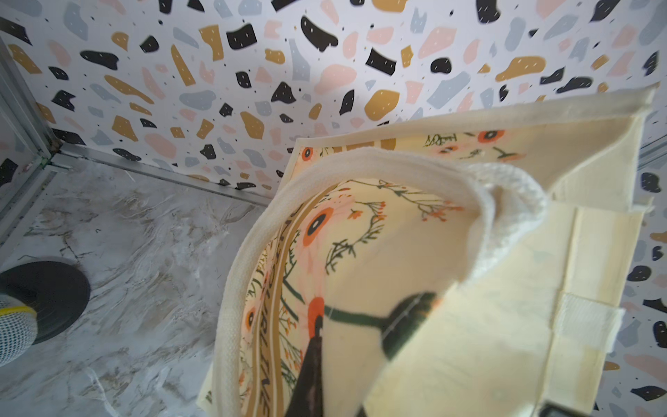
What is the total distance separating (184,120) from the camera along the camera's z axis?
1.466ft

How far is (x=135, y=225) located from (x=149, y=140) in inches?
6.49

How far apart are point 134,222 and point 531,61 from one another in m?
0.762

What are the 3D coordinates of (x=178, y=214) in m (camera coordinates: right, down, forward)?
(-0.323, -0.007, 0.498)

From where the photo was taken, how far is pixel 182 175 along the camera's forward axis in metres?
0.549

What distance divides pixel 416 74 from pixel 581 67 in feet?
0.935

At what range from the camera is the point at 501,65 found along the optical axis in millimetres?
392

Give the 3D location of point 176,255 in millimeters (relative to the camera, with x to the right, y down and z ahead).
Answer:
(-301, 69, 460)

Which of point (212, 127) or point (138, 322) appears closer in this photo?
point (138, 322)

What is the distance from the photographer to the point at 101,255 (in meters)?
0.408

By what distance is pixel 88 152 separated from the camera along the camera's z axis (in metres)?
0.481

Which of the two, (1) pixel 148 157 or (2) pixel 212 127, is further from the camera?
(1) pixel 148 157

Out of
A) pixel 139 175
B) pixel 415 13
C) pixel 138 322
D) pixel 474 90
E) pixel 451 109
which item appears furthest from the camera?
pixel 139 175

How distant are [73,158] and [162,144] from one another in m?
0.164

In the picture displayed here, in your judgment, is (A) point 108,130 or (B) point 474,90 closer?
(B) point 474,90

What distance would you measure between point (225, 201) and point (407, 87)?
451mm

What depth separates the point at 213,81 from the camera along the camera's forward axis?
0.391 meters

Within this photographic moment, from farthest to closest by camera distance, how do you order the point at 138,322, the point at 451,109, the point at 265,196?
the point at 265,196 > the point at 451,109 > the point at 138,322

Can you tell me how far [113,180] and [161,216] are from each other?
115 millimetres

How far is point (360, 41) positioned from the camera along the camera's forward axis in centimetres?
35.4

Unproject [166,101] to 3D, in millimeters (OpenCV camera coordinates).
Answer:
(-291, -194, 415)

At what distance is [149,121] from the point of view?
0.446 m

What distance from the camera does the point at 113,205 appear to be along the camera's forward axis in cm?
45.2
